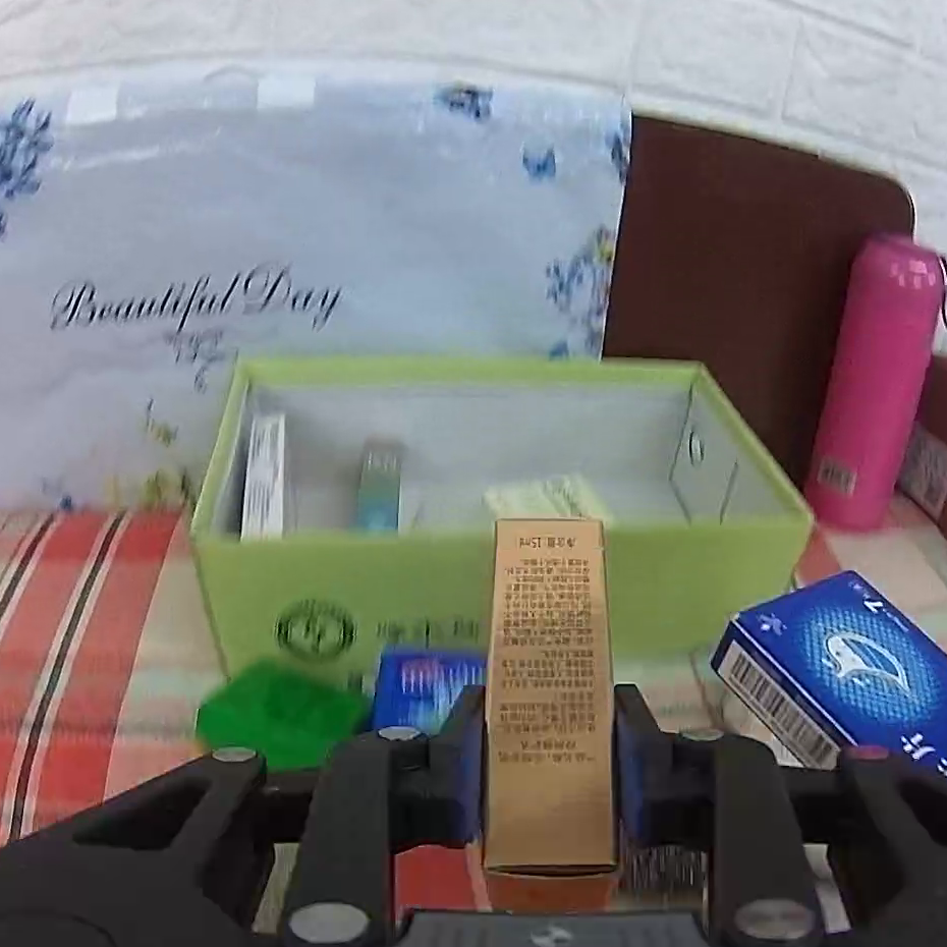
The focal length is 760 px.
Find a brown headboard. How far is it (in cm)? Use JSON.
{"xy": [745, 258], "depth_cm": 43.7}
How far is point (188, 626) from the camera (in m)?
0.352
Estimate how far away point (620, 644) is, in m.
0.367
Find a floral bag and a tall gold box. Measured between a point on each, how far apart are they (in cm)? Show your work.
Floral bag: at (226, 288), depth ≈ 37.6 cm
Tall gold box: at (549, 655), depth ≈ 14.1 cm
Difference across the image ≈ 23.4 cm
Depth difference = 37.6 - 14.1 = 23.5 cm
Straight-line distance = √(difference across the image² + depth difference²) = √(23.4² + 23.5²) = 33.2 cm
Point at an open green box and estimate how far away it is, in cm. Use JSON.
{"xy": [375, 576], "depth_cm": 30.7}
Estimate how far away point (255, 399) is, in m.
0.407
